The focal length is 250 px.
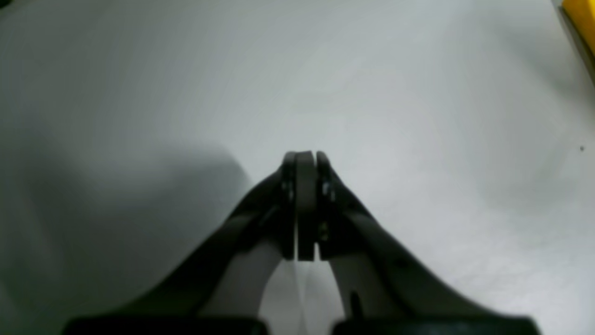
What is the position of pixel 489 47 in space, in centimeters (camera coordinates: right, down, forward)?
(14.0, -9.2, 18.7)

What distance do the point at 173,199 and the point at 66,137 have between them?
95 millimetres

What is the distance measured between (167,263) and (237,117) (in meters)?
0.11

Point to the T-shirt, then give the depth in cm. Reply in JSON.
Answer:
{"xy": [581, 14], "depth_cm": 18.6}

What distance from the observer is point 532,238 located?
148 mm

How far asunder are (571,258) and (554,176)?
0.162ft

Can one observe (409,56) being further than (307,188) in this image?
Yes

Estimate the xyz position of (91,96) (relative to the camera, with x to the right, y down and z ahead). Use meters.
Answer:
(-0.160, -0.056, 0.189)

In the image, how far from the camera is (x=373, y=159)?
17.0 cm

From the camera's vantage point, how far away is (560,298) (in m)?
0.14

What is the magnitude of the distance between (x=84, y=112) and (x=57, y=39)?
80 millimetres

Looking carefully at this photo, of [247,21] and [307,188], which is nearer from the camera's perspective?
[307,188]

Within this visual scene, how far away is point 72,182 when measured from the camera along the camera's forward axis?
0.17 m

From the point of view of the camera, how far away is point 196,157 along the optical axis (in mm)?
182

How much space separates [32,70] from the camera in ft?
0.65

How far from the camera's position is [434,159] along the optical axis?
0.546 ft

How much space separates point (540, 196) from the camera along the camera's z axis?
155mm
